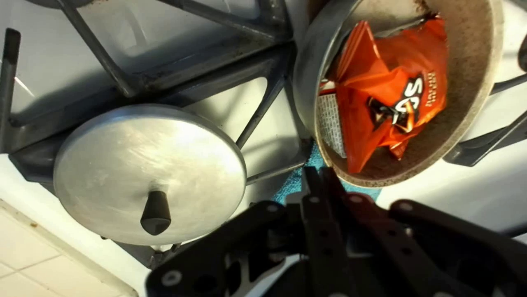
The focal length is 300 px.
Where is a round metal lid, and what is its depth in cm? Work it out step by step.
Position in the image: (123, 165)
Edge pixels: (53, 174), (246, 174)
Apparent size = 246 - 53 = 193 px
Physical size ≈ 14.9 cm
Distance = focal length · physical size / apparent size = 300 · 14.9 / 193 = 23.2 cm
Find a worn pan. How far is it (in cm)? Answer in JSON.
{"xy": [488, 70], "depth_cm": 23.7}
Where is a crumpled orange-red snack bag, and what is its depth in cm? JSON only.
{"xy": [426, 53], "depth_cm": 20.6}
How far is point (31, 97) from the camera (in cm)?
25.4
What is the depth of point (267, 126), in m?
0.33
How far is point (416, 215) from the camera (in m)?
0.11
